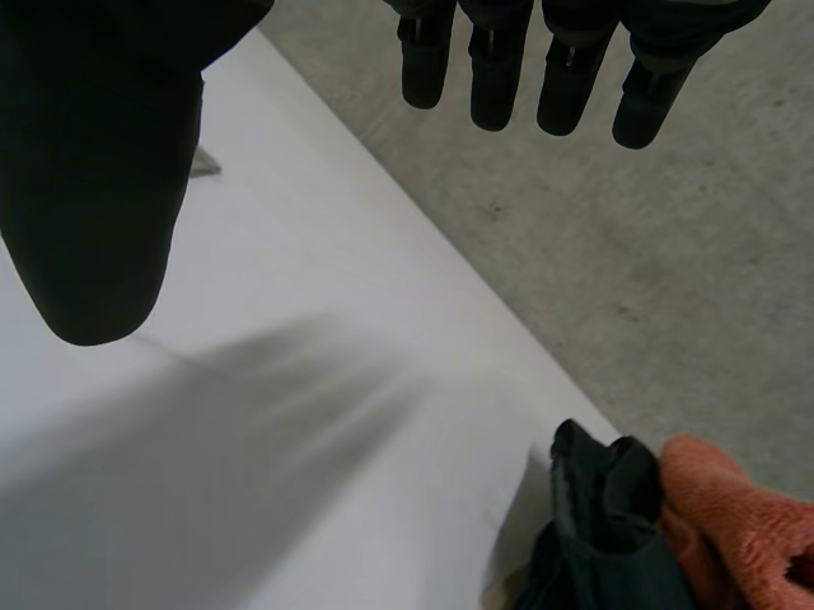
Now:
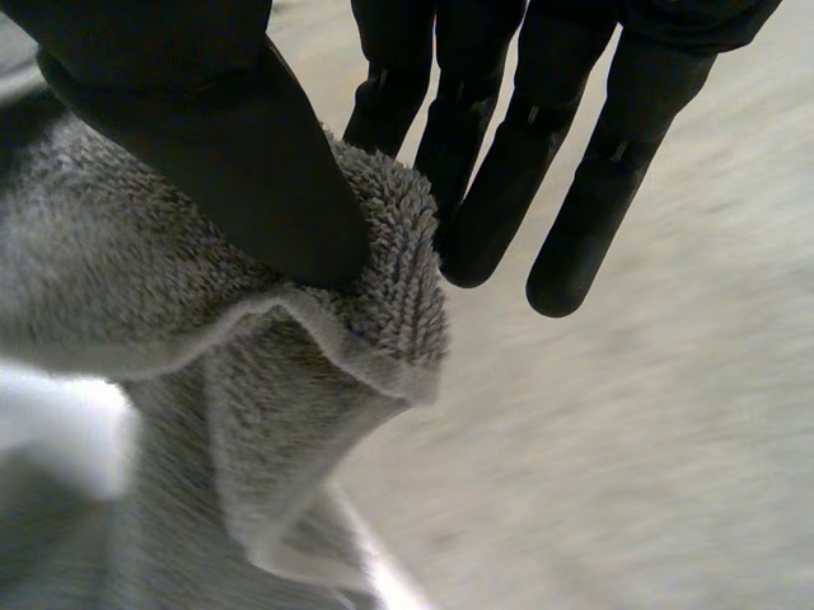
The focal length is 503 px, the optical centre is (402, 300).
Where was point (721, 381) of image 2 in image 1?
out of view
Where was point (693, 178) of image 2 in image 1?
out of view
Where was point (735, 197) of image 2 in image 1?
out of view
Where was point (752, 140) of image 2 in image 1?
out of view
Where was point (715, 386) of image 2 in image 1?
out of view
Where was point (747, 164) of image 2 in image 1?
out of view
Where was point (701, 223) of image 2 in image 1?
out of view
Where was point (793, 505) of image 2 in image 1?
out of view
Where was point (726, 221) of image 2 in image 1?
out of view
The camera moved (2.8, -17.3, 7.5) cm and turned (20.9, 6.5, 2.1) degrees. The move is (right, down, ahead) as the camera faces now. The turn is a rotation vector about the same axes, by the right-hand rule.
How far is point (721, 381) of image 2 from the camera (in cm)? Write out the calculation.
In image 1: out of view, so can't triangulate
Depth ≈ 53.5 cm
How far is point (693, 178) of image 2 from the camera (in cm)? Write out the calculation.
In image 1: out of view, so can't triangulate
Depth ≈ 57.7 cm
